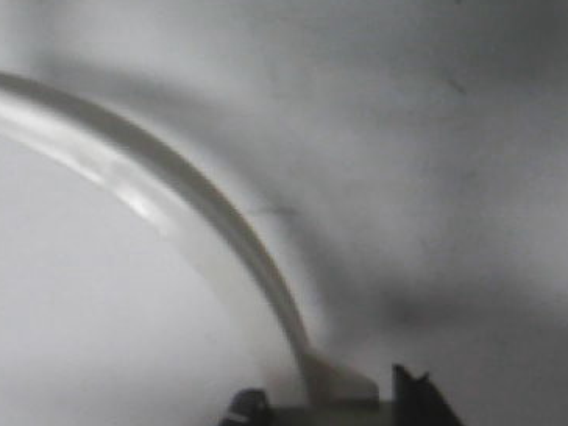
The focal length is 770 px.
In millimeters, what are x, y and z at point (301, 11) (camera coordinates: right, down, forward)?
(3, -36, 140)

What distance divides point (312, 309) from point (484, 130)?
0.047 metres

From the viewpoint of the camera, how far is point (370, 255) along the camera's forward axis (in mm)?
146

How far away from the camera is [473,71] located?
0.454ft

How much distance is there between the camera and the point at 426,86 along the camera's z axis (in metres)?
0.140

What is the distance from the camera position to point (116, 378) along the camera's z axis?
15.4 centimetres

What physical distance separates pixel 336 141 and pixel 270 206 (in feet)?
0.057

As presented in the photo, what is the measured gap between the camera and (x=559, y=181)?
0.459 feet

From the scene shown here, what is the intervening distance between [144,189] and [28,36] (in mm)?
56

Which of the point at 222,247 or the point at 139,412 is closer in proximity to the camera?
the point at 222,247

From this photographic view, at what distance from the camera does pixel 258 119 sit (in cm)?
14.3

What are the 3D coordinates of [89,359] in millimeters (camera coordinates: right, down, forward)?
(-38, 29, 154)

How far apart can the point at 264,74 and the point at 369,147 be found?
0.023m

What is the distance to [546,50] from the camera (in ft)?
0.448

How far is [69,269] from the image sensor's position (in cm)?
15.2

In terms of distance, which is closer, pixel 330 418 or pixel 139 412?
pixel 330 418

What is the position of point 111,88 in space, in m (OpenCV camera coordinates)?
(-0.032, -0.023, 0.145)

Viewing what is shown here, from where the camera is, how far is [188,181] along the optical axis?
10.8cm

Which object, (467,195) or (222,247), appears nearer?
(222,247)

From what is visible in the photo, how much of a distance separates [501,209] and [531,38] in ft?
0.102

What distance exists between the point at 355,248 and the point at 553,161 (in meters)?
0.040
